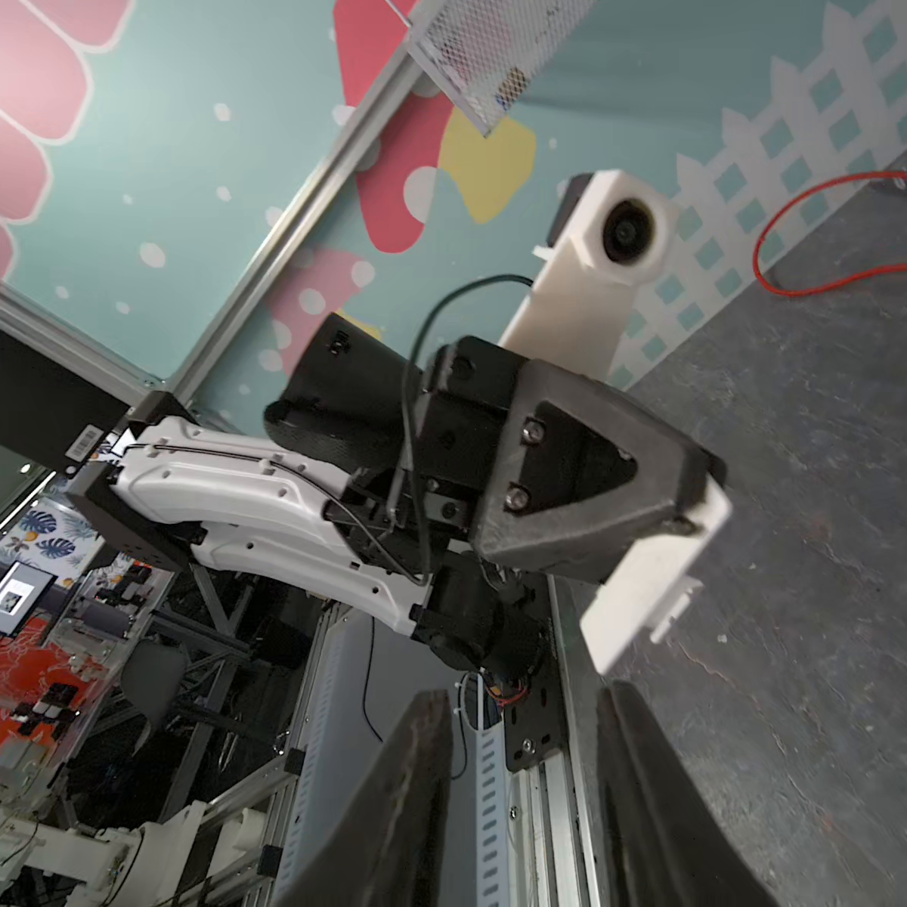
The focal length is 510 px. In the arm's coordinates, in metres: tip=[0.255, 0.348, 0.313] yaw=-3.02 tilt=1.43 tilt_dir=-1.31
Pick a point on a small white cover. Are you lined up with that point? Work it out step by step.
Small white cover: pixel (655, 581)
Going straight down, the gripper lands: below the image
Gap right in the image: about 0.021 m
Gap up in the image: about 0.035 m
Image right, in the arm's axes = (cos(yaw), sin(yaw)) = (cos(-3.02), sin(-3.02)) = (-0.993, -0.121)
Image up, in the arm's axes = (-sin(yaw), cos(yaw)) = (0.121, -0.993)
Move = gap right * image right + gap up * image up = 0.021 * (-0.993, -0.121) + 0.035 * (0.121, -0.993) = (-0.017, -0.037) m
Target = tip + move = (0.255, 0.348) + (-0.017, -0.037) = (0.238, 0.311) m
Distance to move = sqrt((-0.017)^2 + (-0.037)^2) = 0.041 m
Lined up (within 0.02 m)? 0.041 >= 0.02, so no
